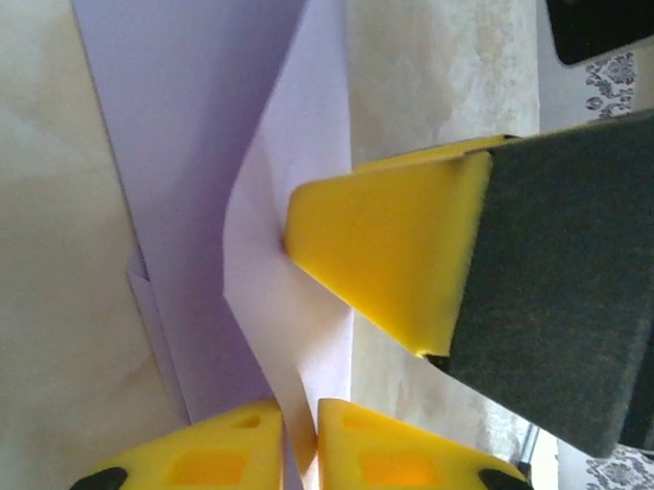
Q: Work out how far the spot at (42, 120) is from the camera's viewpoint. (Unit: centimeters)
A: approx. 7.2 centimeters
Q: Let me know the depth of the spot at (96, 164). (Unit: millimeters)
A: approx. 80 millimeters
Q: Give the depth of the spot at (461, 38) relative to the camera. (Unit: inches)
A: approx. 10.2 inches
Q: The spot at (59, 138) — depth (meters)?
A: approx. 0.074 meters
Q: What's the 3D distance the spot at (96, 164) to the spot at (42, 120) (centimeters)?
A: approx. 1.1 centimeters
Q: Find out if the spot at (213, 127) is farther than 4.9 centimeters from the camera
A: yes
